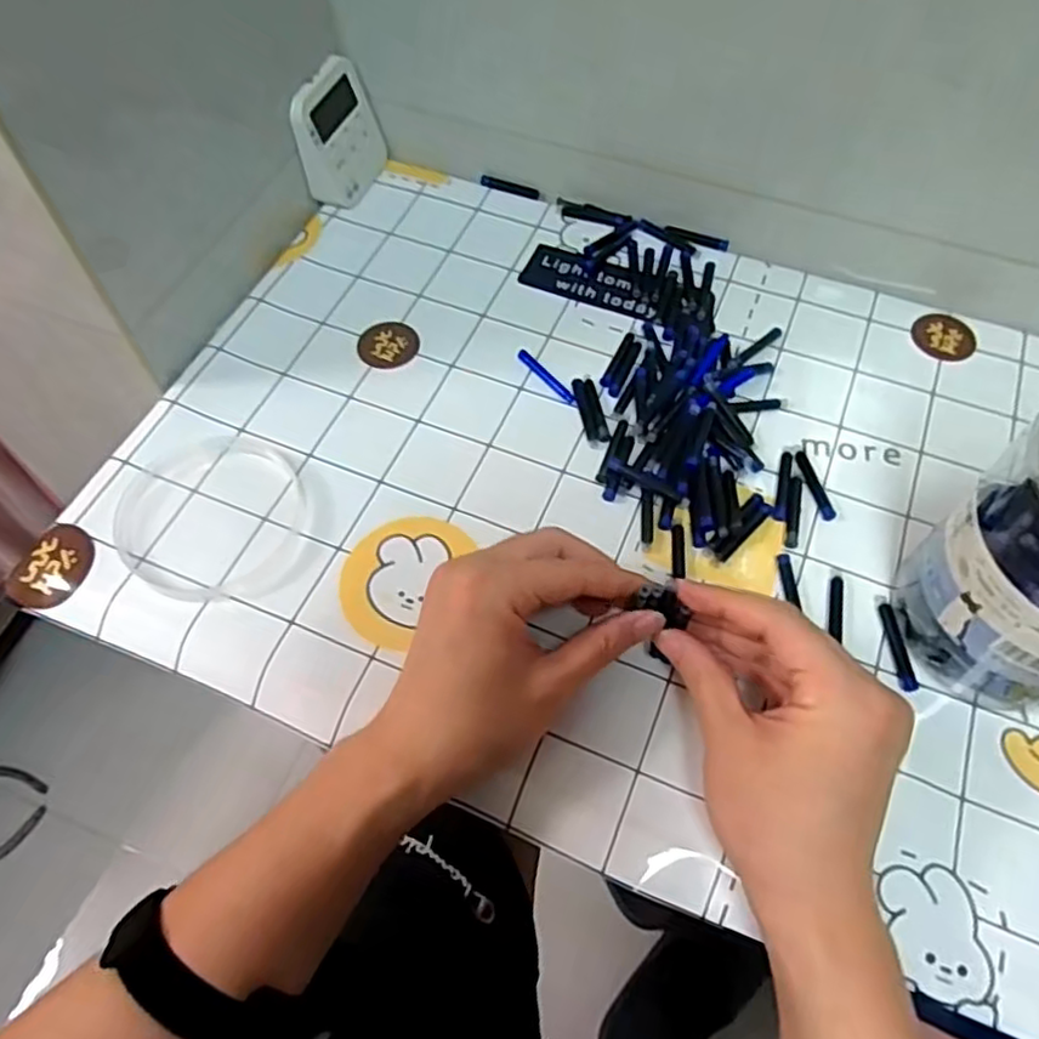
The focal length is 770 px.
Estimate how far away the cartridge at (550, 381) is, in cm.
49.0
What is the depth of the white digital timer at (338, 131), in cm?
56.3
